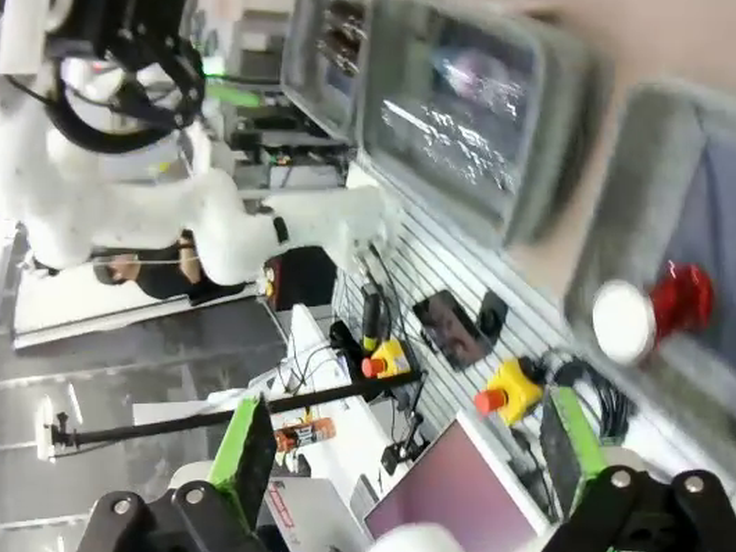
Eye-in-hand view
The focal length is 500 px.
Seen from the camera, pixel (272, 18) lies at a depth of 221.7 centimetres.
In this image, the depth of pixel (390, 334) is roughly 110.9 centimetres.
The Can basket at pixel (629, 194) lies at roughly 38.7 centimetres from the camera.
